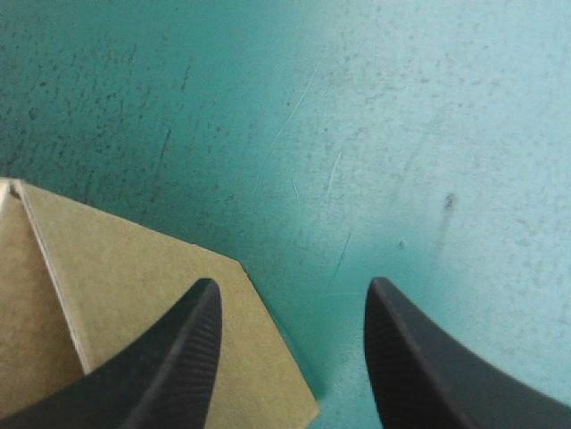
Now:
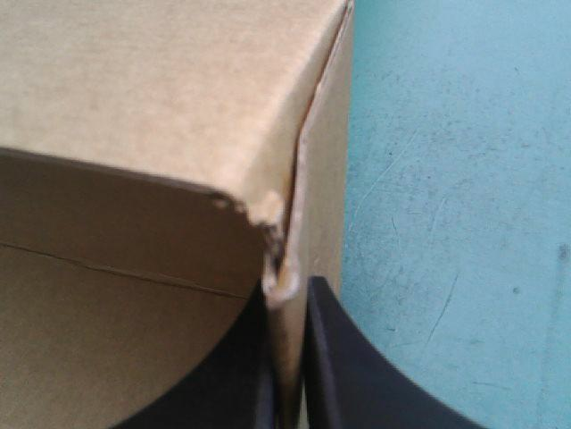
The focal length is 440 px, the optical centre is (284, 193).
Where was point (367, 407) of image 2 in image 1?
on the gripper
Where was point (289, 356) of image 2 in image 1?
on the gripper
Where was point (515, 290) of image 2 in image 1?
[400, 244]
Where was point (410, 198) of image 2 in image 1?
[308, 156]
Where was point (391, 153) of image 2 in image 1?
[288, 103]
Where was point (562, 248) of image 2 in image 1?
[449, 198]
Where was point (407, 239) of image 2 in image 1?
[305, 201]
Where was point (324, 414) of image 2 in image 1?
on the gripper
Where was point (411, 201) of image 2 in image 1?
[309, 159]
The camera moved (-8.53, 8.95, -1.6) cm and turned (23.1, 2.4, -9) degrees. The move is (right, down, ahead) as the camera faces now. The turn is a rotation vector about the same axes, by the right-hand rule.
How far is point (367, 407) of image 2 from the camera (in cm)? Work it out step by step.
Match in image 1: it moves with the camera, so can't triangulate
Depth by eye ≈ 6.5 cm
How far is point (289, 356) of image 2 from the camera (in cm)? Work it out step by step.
Match in image 1: it moves with the camera, so can't triangulate
Depth by eye ≈ 8.8 cm
